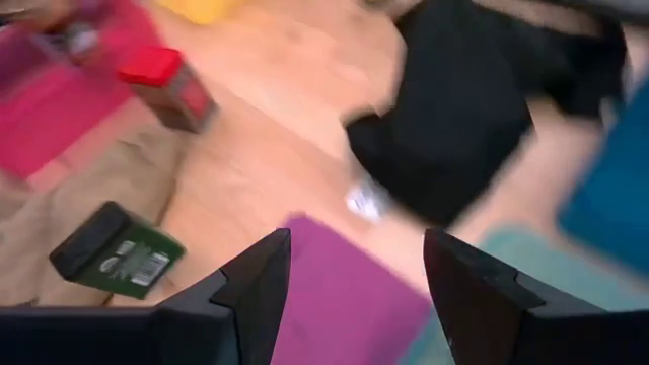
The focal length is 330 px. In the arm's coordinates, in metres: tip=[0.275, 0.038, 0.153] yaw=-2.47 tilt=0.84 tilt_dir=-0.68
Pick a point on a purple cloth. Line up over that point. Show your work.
Purple cloth: pixel (357, 314)
Spot straight below the gripper: (389, 297)
Gap right in the picture: about -0.021 m
Gap up in the picture: about -0.013 m
Picture right, in the arm's axes = (cos(yaw), sin(yaw)) = (cos(-2.47), sin(-2.47)) = (-0.783, -0.622)
Picture up, in the arm's axes = (-sin(yaw), cos(yaw)) = (0.622, -0.783)
Move = gap right * picture right + gap up * picture up = -0.021 * (-0.783, -0.622) + (-0.013) * (0.622, -0.783) = (0.008, 0.023) m
Goal = tip + move = (0.275, 0.038) + (0.008, 0.023) = (0.283, 0.061) m
Length of the move = sqrt(0.008^2 + 0.023^2) = 0.024 m
Lined up before the move (within 0.02 m)? 0.024 >= 0.02, so no
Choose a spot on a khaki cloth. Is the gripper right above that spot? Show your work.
Khaki cloth: pixel (129, 177)
Spot straight below the gripper: (389, 297)
Gap right in the picture: about -0.239 m
Gap up in the picture: about 0.114 m
Picture right, in the arm's axes = (cos(yaw), sin(yaw)) = (cos(-2.47), sin(-2.47)) = (-0.783, -0.622)
Picture up, in the arm's axes = (-sin(yaw), cos(yaw)) = (0.622, -0.783)
Move = gap right * picture right + gap up * picture up = -0.239 * (-0.783, -0.622) + 0.114 * (0.622, -0.783) = (0.258, 0.059) m
Goal = tip + move = (0.275, 0.038) + (0.258, 0.059) = (0.533, 0.097) m
Length of the move = sqrt(0.258^2 + 0.059^2) = 0.265 m
Lined up (within 0.02 m)? 0.265 >= 0.02, so no
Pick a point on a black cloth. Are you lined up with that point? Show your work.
Black cloth: pixel (485, 60)
Spot straight below the gripper: (389, 297)
Gap right in the picture: about 0.108 m
Gap up in the picture: about 0.217 m
Picture right, in the arm's axes = (cos(yaw), sin(yaw)) = (cos(-2.47), sin(-2.47)) = (-0.783, -0.622)
Picture up, in the arm's axes = (-sin(yaw), cos(yaw)) = (0.622, -0.783)
Move = gap right * picture right + gap up * picture up = 0.108 * (-0.783, -0.622) + 0.217 * (0.622, -0.783) = (0.050, -0.237) m
Goal = tip + move = (0.275, 0.038) + (0.050, -0.237) = (0.325, -0.199) m
Length of the move = sqrt(0.050^2 + (-0.237)^2) = 0.242 m
Lined up (within 0.02 m)? 0.242 >= 0.02, so no
